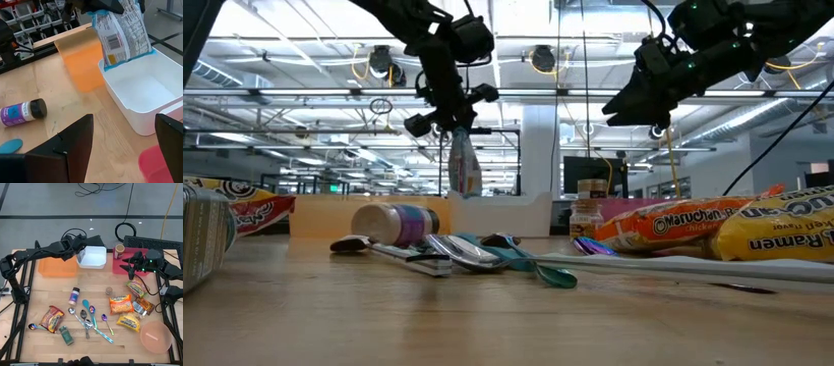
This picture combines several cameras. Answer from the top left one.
the ramen packet at (122, 32) ahead of fingertips along the gripper's pointing direction: 237mm.
gripper-frame up/down to the ramen packet at (122, 32): Up: 52mm.
